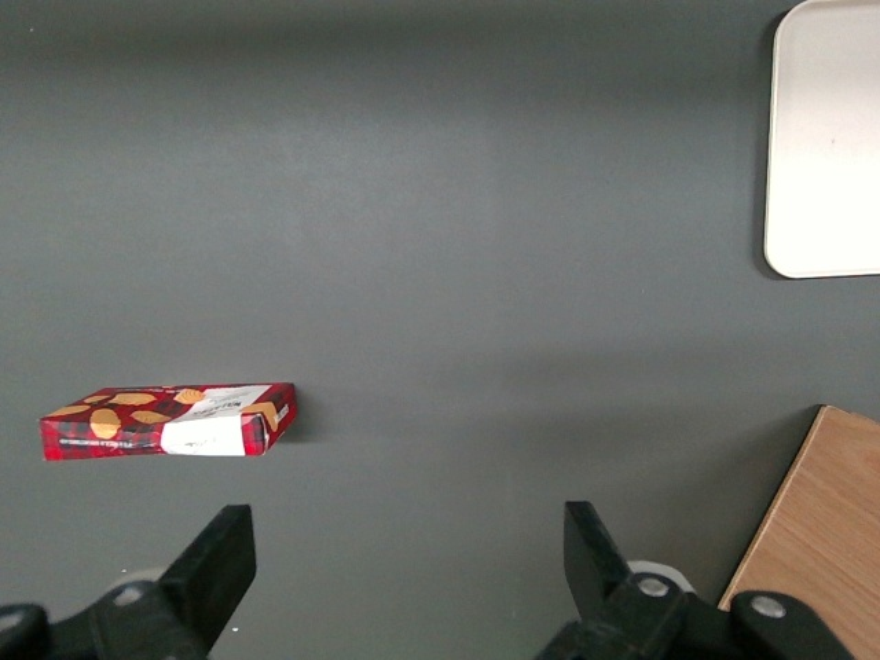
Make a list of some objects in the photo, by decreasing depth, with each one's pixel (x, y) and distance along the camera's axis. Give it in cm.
- white plastic tray: [822, 219]; 54.0 cm
- wooden block: [817, 543]; 51.2 cm
- red plaid box: [205, 420]; 47.5 cm

